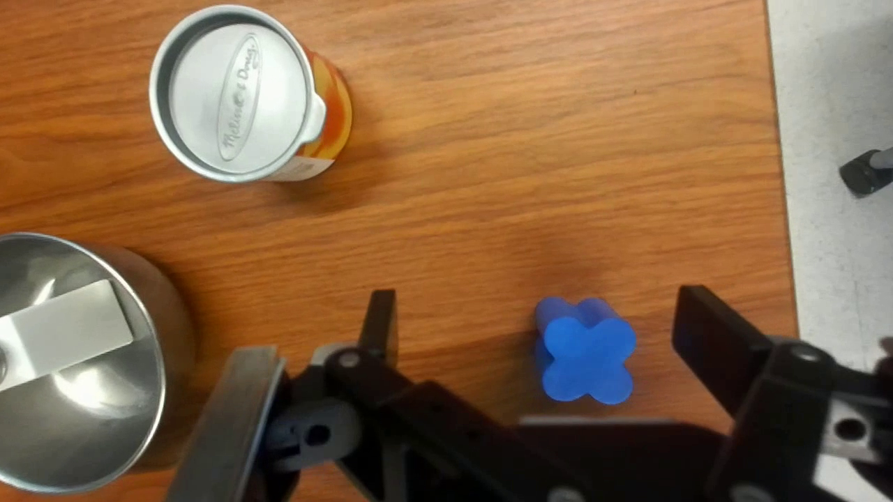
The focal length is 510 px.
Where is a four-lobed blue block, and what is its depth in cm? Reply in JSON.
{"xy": [588, 359], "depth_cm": 21.2}
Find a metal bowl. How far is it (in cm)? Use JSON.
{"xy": [171, 334], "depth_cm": 22.9}
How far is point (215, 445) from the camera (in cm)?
8.8
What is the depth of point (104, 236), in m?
0.266
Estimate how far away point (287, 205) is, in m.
0.256
